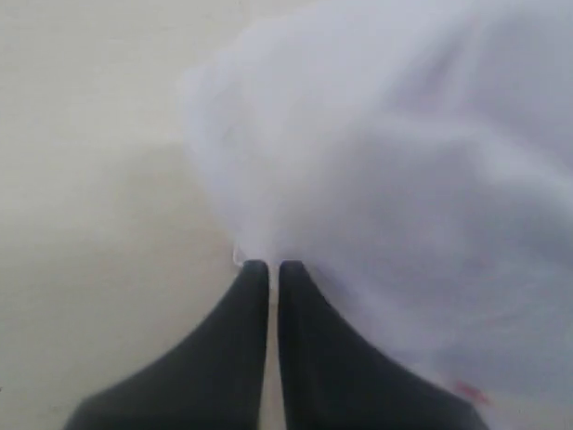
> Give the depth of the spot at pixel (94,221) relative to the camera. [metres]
About 0.264m.
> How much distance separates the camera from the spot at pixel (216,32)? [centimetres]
About 37.3cm.
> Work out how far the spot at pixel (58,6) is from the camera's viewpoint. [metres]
Its depth is about 0.308m.
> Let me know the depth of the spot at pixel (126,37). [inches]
Roughly 12.9in.
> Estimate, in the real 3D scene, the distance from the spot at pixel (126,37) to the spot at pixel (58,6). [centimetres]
Looks like 4.6cm.
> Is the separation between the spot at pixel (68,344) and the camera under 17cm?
nope
